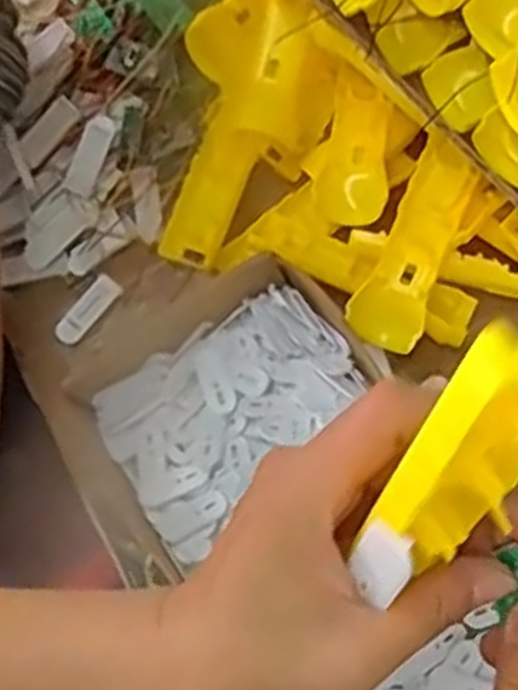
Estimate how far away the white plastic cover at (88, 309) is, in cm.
70.1
